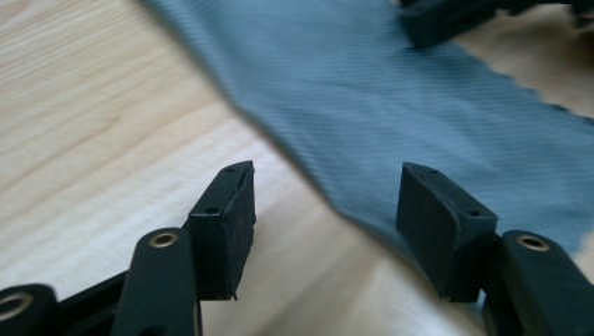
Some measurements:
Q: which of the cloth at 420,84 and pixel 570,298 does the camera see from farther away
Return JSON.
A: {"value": "cloth at 420,84"}
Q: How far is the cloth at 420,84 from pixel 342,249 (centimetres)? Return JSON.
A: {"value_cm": 9.2}
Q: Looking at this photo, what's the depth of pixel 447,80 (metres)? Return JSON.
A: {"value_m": 0.151}
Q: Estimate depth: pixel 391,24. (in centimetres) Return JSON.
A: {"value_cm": 16.7}
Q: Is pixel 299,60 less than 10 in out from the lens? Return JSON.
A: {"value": true}
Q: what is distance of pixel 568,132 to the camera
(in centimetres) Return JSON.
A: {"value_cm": 14.4}
